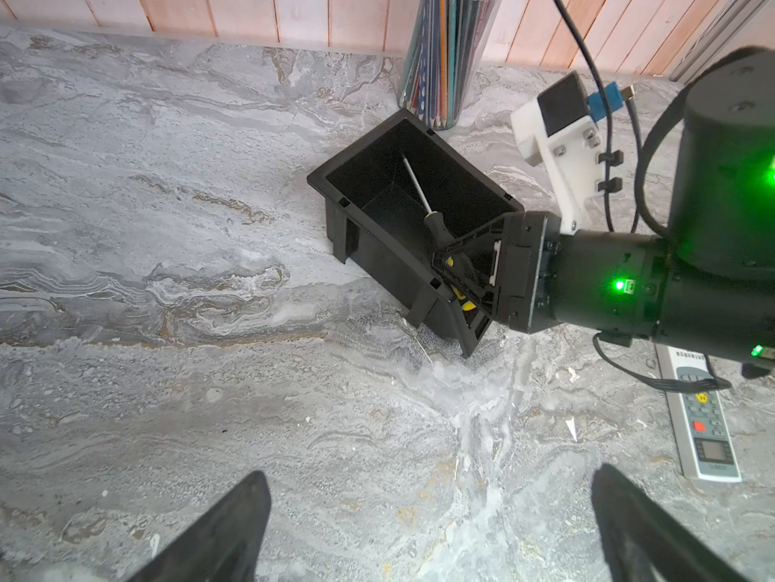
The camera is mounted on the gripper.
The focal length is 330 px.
The Euclidean distance from the gripper fingertips to the pencil cup at (442, 61) is 38.4 centimetres.
